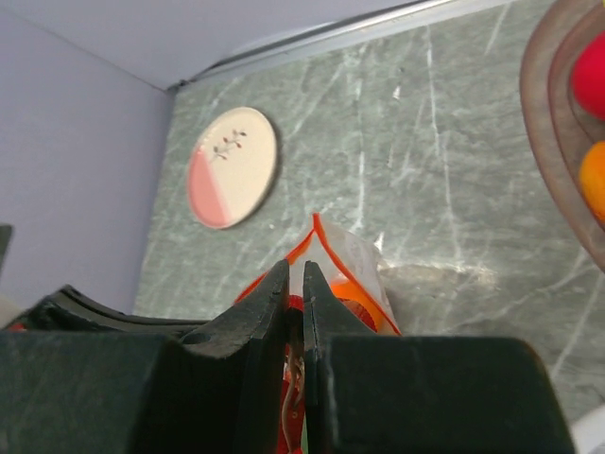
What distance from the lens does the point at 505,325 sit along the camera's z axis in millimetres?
361

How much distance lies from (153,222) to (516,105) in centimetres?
64.9

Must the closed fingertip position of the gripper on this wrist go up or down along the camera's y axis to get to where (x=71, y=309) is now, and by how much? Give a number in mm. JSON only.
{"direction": "down", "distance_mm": 27}

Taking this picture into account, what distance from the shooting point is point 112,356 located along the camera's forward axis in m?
0.033

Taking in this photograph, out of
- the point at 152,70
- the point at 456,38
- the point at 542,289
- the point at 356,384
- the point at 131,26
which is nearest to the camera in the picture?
the point at 356,384

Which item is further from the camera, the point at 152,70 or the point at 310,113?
the point at 152,70

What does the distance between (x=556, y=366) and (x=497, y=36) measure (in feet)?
1.164

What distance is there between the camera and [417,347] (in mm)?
33

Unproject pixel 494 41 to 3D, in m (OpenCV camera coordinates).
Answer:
(0.212, -0.210, 0.421)

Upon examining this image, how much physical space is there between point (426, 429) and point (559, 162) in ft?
1.024

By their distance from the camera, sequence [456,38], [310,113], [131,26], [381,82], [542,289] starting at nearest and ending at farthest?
1. [542,289]
2. [456,38]
3. [381,82]
4. [310,113]
5. [131,26]

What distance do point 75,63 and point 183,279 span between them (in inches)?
17.56

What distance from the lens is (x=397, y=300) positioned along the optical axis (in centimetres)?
42.8

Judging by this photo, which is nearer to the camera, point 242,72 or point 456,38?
point 456,38

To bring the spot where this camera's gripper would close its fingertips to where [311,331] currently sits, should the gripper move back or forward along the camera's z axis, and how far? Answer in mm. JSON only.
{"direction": "back", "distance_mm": 66}

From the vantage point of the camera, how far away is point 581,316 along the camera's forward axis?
329 millimetres

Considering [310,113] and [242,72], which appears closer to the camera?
[310,113]

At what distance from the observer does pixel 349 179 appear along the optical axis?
0.497 m

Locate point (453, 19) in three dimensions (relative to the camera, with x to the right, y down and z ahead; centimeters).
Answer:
(17.8, -25.4, 45.5)

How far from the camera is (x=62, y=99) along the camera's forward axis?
0.660 meters

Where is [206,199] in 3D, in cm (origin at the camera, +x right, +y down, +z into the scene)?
(-18.0, -4.5, 64.7)

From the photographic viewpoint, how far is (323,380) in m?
0.032

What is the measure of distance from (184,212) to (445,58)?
49.8cm

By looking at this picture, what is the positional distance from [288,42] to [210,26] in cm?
13.2

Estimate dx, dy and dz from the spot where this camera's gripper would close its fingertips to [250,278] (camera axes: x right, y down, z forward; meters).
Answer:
(-0.085, 0.063, 0.416)

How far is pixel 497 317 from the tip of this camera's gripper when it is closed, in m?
0.299

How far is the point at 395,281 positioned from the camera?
0.434 m
